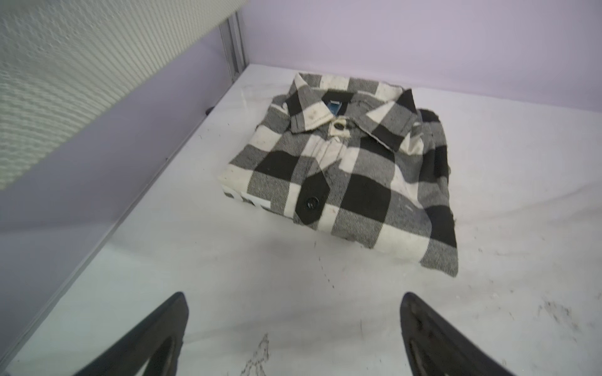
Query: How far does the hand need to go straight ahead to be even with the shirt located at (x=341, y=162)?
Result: Still 0.129 metres.
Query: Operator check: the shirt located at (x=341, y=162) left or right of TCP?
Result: Right!
